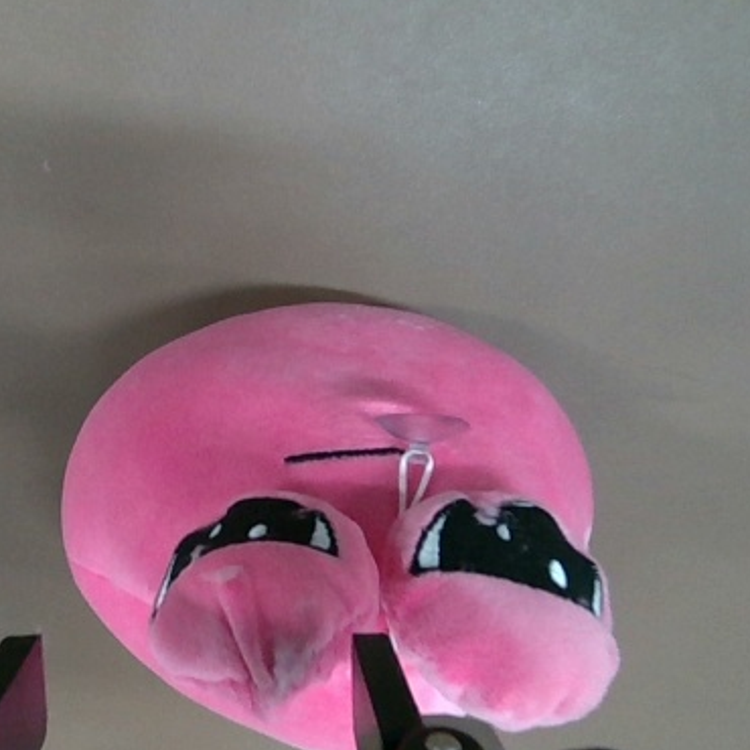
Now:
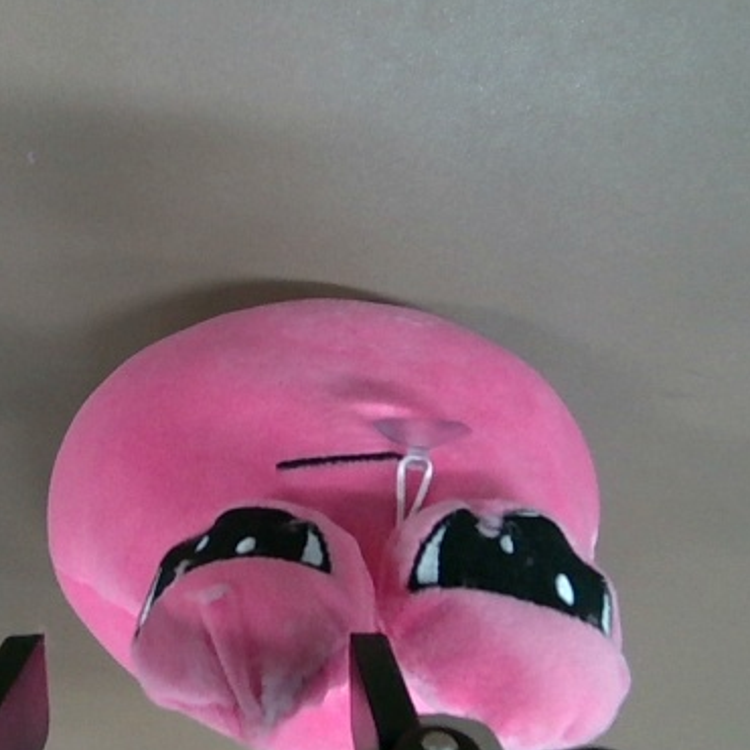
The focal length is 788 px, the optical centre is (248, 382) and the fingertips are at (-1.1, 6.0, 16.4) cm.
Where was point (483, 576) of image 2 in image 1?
[481, 561]
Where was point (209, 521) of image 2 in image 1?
[222, 511]
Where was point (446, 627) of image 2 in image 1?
[446, 608]
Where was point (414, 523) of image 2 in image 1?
[416, 513]
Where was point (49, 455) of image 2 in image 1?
[62, 453]
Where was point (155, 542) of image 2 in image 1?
[168, 531]
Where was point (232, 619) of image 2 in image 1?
[246, 597]
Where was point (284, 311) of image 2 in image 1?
[291, 314]
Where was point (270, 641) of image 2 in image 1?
[282, 618]
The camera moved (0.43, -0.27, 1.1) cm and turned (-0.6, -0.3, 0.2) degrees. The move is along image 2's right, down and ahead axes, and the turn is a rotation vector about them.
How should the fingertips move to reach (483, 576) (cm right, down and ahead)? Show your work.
Match in image 1: (481, 561)
Lens distortion: small
Corrected for the turn = (481, 561) rotated by (0.6, 0.3, -0.2) degrees = (486, 552)
Disparity in y = 552 − 576 = -24 px
Pixels from centre = 552 − 382 = 170 px
Depth = (focal length × move down − pixels from centre × move ahead) / disparity = (788 × (-0.27) − 170 × 1.1) / (-24) = (-212.76 − 187) / (-24) = -399.76 / (-24) = 16.7 cm
Right of the camera = (x − centre x) × depth / focal length = (483 − 248) × 16.7 / 788 = 5.0 cm
Down from the camera = (y − centre y) × depth / focal length = (576 − 382) × 16.7 / 788 = 4.1 cm
From the fingertips = (right, down, depth) − fingertips = (5.0, 4.1, 16.7) − (-1.1, 6.0, 16.4) = (6.1, -1.9, 0.3) cm
Would closing now pinch that exact spot? no
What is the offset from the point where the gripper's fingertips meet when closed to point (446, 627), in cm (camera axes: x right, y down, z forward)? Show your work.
Match in image 1: (446, 608)
Lens distortion: small
Corrected for the turn = (446, 608) rotated by (0.6, 0.3, -0.2) degrees = (451, 599)
Disparity in y = 599 − 627 = -28 px
Pixels from centre = 599 − 382 = 217 px
Depth = (focal length × move down − pixels from centre × move ahead) / disparity = (788 × (-0.27) − 217 × 1.1) / (-28) = (-212.76 − 238.7) / (-28) = -451.46 / (-28) = 16.1 cm
Right of the camera = (x − centre x) × depth / focal length = (446 − 248) × 16.1 / 788 = 4.0 cm
Down from the camera = (y − centre y) × depth / focal length = (627 − 382) × 16.1 / 788 = 5.0 cm
From the fingertips = (right, down, depth) − fingertips = (4.0, 5.0, 16.1) − (-1.1, 6.0, 16.4) = (5.1, -1.0, -0.3) cm
Would closing now pinch that exact spot? no
